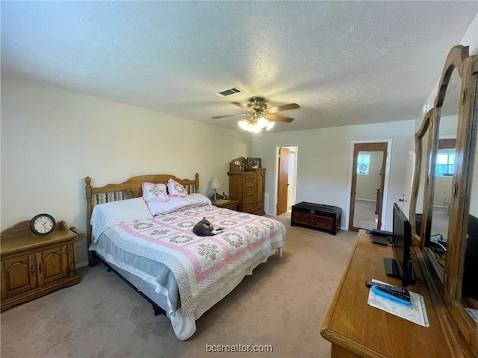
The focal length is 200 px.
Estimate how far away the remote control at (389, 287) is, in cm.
121.0
